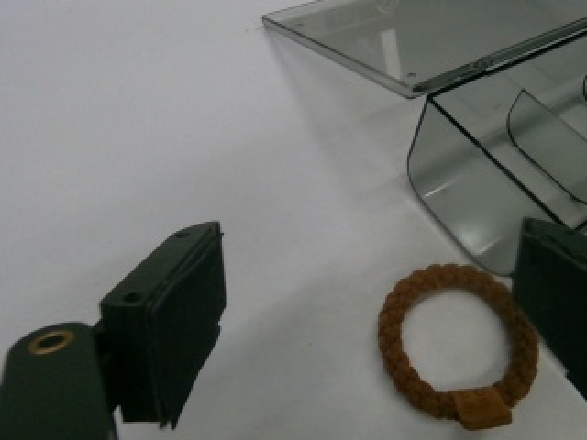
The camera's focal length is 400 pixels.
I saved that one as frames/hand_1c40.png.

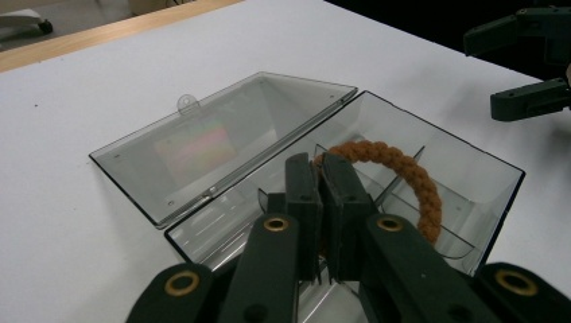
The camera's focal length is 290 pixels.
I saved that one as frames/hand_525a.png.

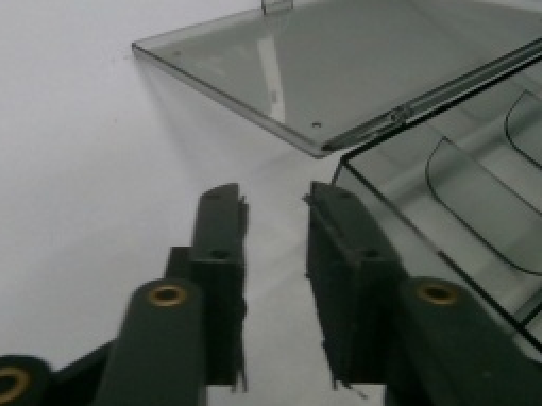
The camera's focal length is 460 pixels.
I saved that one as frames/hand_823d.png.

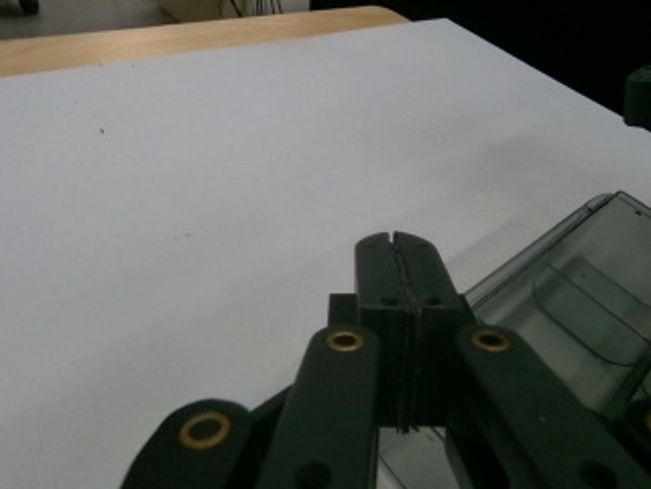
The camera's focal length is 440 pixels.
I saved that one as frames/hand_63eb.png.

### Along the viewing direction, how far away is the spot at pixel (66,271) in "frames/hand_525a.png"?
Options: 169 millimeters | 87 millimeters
169 millimeters

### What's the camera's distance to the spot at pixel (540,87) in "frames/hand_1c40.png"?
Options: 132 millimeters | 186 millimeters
186 millimeters

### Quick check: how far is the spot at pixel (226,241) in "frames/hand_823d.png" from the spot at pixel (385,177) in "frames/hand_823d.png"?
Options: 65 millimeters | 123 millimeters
123 millimeters

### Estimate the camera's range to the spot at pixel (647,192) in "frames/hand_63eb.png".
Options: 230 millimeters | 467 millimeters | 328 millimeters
328 millimeters

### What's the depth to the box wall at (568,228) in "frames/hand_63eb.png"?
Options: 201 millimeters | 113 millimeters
201 millimeters

